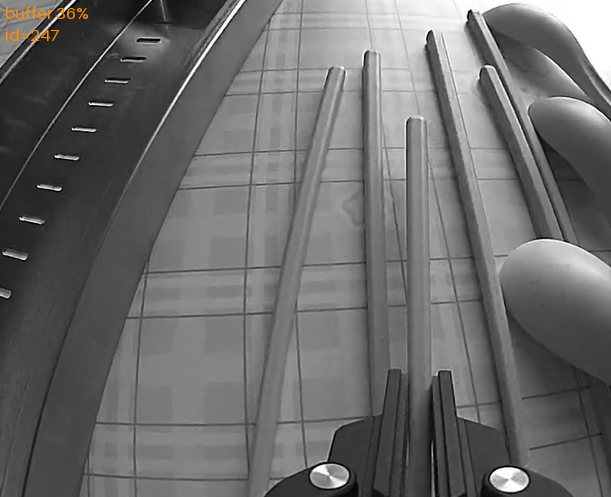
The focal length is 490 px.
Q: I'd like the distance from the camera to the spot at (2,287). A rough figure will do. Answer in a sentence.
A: The spot at (2,287) sits 16 cm from the camera.
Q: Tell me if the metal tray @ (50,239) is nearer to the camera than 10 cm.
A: No.
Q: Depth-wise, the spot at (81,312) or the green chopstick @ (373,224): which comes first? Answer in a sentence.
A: Of the spot at (81,312) and the green chopstick @ (373,224), the one in front from the camera's view is the spot at (81,312).
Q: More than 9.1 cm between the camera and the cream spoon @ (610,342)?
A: Yes.
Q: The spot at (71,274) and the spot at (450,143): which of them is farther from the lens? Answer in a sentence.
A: Measured from the camera, the farther of the spot at (71,274) and the spot at (450,143) is the spot at (450,143).
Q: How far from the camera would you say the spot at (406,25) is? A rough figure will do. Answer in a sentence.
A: Looking through the camera, the spot at (406,25) is about 23 cm away.
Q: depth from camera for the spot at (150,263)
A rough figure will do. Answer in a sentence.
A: The estimated depth of the spot at (150,263) from the camera is 16 cm.
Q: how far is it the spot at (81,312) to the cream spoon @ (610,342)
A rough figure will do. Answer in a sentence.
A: The distance from the spot at (81,312) to the cream spoon @ (610,342) is 15 cm.
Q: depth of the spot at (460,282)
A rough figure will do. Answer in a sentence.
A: The distance from the camera to the spot at (460,282) is 15 cm.
